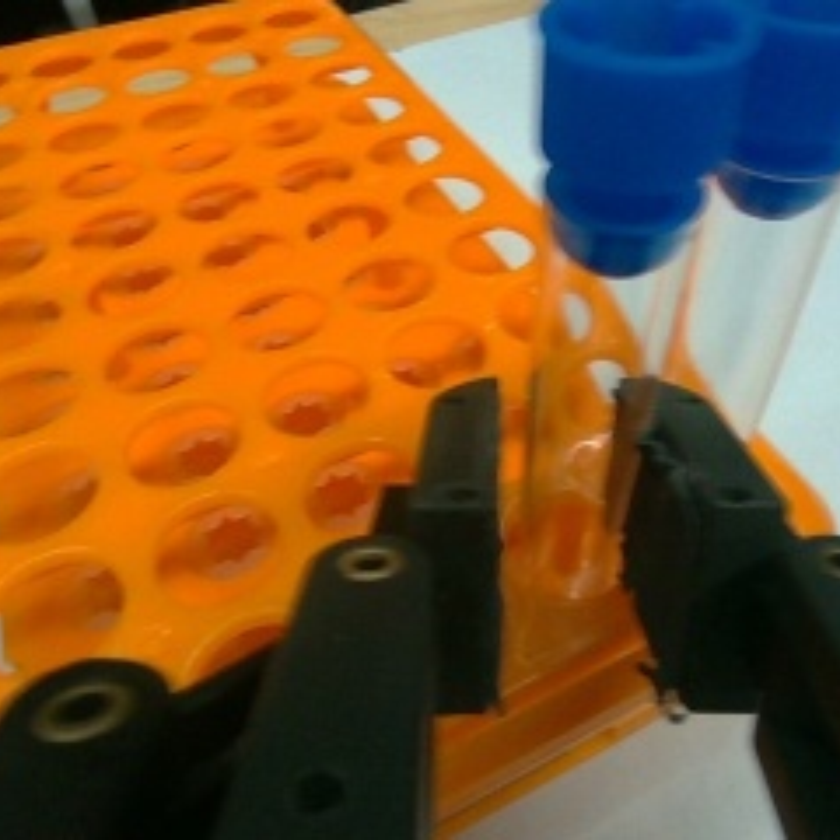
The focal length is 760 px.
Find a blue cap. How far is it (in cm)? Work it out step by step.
Pixel: (649, 124)
Endpoints: (544, 138), (729, 138)
Apparent size = 729 - 544 = 185 px
Actual size ≈ 1.2 cm
Depth = focal length × actual size / apparent size = 760 × 1.2 / 185 = 4.9 cm
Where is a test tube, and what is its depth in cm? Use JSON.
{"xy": [659, 64], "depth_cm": 4.5}
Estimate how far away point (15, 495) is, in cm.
11.8
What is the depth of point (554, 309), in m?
0.063
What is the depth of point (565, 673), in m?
0.087
